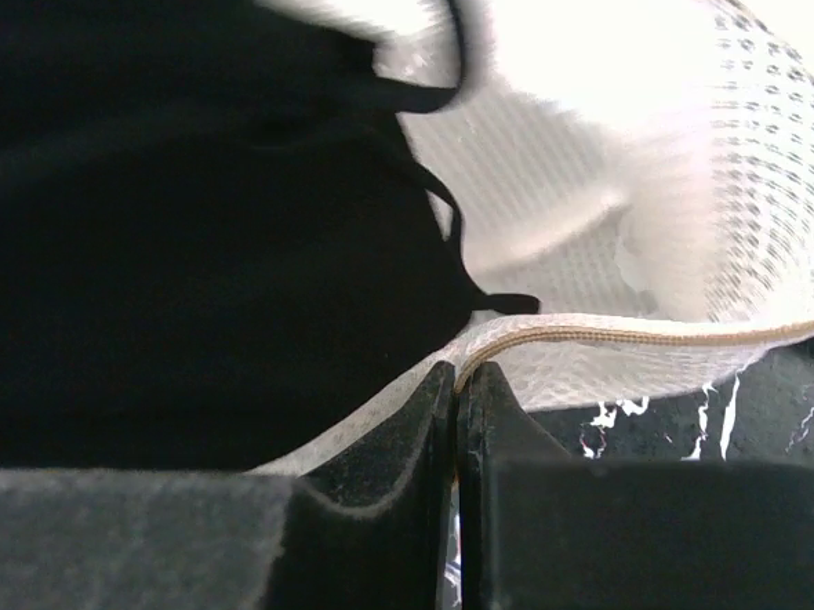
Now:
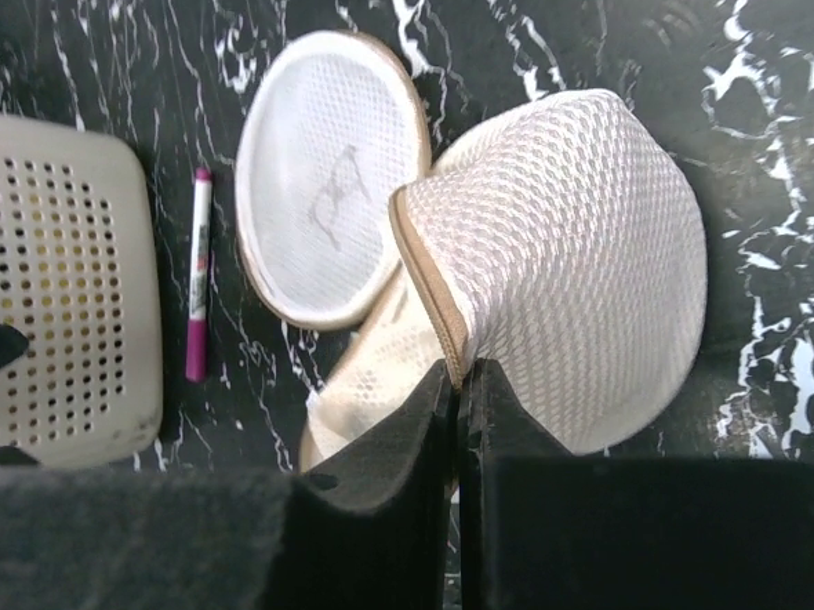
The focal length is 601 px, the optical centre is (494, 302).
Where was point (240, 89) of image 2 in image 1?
out of view
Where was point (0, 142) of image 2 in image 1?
out of view
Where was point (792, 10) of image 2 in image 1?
out of view
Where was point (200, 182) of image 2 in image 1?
out of view
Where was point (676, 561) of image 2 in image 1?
on the gripper
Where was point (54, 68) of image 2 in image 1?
out of view
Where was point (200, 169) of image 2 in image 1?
out of view
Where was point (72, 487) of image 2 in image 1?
on the gripper
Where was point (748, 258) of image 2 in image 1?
out of view
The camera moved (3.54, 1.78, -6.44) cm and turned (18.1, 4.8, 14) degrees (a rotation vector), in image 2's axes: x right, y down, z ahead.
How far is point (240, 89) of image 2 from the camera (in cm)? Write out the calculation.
Match in image 1: out of view, so can't triangulate
Depth by eye ~ 37.8 cm
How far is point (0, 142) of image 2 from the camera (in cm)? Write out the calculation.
Match in image 1: out of view, so can't triangulate
Depth by eye ~ 34.5 cm
